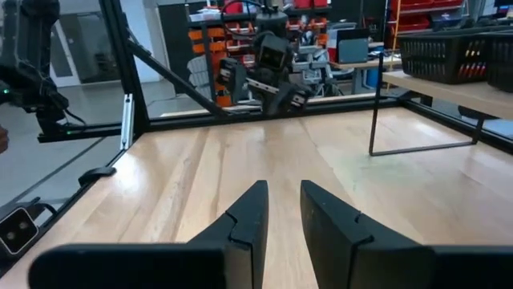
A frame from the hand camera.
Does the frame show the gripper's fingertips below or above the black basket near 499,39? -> The gripper's fingertips appear below the black basket near 499,39 in the frame.
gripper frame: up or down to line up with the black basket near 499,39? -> You'd move up.
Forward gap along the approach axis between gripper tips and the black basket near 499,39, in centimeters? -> I'd say 17.5 cm.
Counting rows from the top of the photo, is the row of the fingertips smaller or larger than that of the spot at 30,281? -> The row number is smaller for the fingertips.
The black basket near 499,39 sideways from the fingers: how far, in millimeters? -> Close to 223 mm right.
